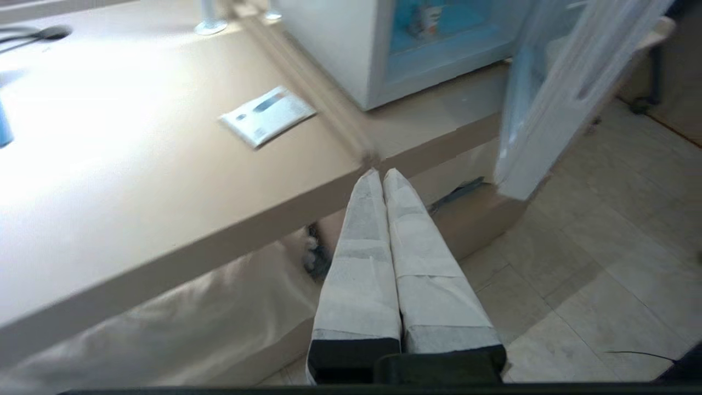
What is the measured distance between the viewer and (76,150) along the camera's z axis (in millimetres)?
527

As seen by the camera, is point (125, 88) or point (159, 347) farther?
point (159, 347)

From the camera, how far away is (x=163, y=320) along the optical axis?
0.738 m

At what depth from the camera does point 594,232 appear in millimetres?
1565

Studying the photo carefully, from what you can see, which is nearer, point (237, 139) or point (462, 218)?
point (237, 139)

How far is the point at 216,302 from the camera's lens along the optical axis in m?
0.776

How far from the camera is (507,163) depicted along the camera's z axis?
17.94 inches

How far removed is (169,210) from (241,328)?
1.539ft

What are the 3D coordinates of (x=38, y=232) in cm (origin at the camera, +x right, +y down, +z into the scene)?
(-38.9, 3.7, 44.2)

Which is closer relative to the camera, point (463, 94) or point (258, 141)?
point (258, 141)

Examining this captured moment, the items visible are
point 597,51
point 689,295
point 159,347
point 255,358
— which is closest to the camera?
point 597,51

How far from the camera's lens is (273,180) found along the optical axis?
0.510 meters

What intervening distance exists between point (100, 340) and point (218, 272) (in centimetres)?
25.2

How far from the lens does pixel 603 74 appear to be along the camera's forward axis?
1.086ft

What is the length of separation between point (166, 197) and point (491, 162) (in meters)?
0.893

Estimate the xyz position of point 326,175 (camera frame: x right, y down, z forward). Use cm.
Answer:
(-3.5, -4.0, 52.1)

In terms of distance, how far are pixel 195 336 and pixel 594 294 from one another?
57.29 inches

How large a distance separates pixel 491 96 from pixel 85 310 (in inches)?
27.92

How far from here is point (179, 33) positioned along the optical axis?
0.738 m

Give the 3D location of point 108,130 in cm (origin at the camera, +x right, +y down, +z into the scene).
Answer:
(-37.9, -11.4, 55.3)

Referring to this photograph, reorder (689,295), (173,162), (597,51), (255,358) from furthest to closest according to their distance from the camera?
(689,295), (255,358), (173,162), (597,51)

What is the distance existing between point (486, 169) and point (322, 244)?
55.4 cm

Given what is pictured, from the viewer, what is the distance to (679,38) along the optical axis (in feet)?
5.820
